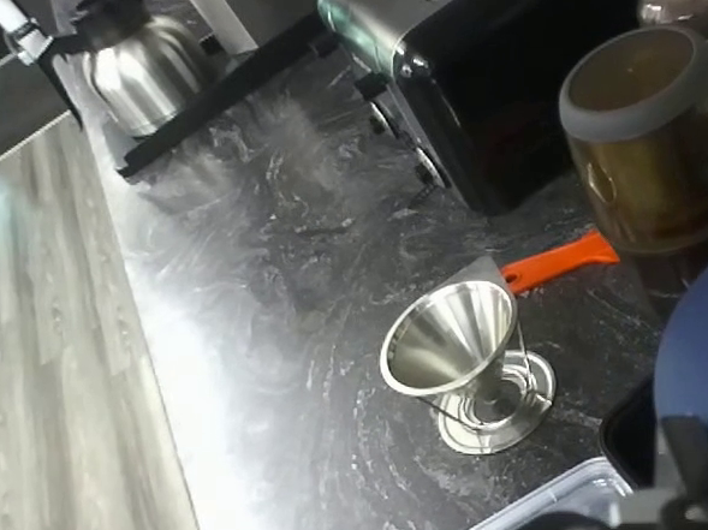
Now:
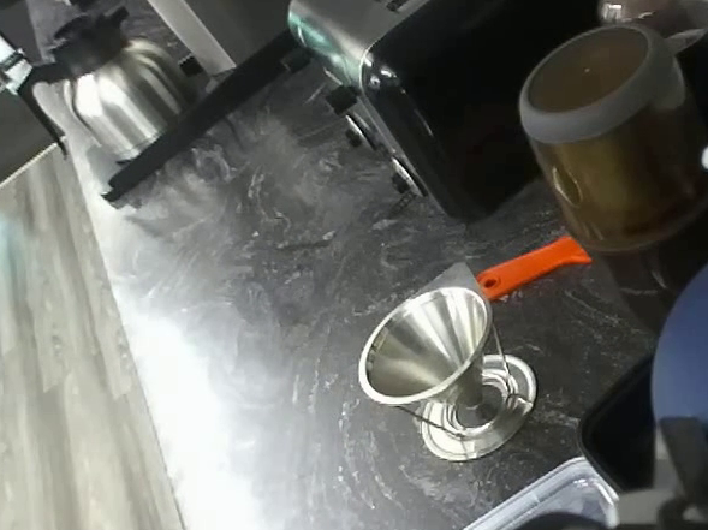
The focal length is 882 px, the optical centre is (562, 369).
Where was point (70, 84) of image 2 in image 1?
[90, 57]
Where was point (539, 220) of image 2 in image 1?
[562, 217]
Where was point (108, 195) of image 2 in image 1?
[123, 170]
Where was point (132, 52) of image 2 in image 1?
[154, 28]
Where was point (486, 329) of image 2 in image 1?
[510, 325]
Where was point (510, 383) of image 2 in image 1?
[529, 380]
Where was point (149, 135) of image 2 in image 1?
[167, 112]
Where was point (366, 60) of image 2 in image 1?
[398, 49]
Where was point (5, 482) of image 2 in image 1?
out of view
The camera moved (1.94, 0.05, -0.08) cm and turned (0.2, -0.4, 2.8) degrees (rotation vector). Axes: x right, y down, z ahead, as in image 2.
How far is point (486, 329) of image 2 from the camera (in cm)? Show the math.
Same point in image 1: (510, 325)
Lens distortion: small
With the camera's turn undone = (510, 325) rotated by (-0.2, 0.4, -2.8) degrees = (514, 331)
Shift in x = 514 − 486 = 28 px
Pixels from centre = 514 − 562 = -48 px
Depth = (focal length × move right − pixels from centre × move ahead) ÷ shift = (882 × 1.94 − (-48) × (-0.08)) ÷ 28 = (1711.08 − 3.84) ÷ 28 = 1707.24 ÷ 28 = 61.0 cm
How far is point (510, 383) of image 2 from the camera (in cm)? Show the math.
Same point in image 1: (529, 380)
Lens distortion: small
With the camera's turn undone = (529, 380) rotated by (-0.2, 0.4, -2.8) degrees = (536, 385)
Shift in x = 536 − 510 = 26 px
Pixels from centre = 536 − 562 = -26 px
Depth = (focal length × move right − pixels from centre × move ahead) ÷ shift = (882 × 1.94 − (-26) × (-0.08)) ÷ 26 = (1711.08 − 2.08) ÷ 26 = 1709 ÷ 26 = 65.7 cm
